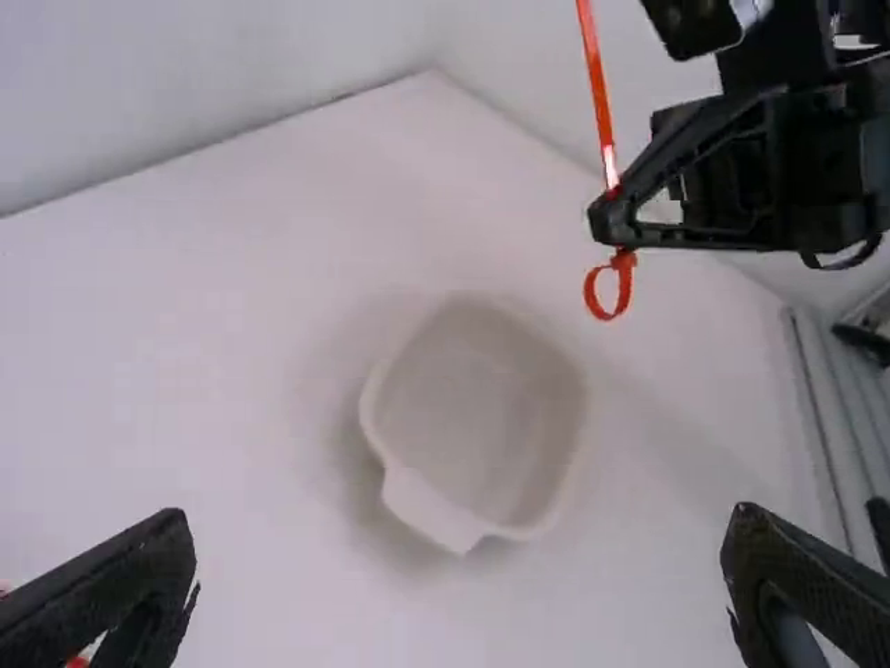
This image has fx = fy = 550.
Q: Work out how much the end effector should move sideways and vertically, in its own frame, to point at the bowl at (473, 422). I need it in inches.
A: 0.4 in right, 6.1 in down.
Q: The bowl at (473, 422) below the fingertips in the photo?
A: No.
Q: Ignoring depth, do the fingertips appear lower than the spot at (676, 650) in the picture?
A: No.
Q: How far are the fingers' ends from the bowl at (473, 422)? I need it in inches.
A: Approximately 11.8 in.
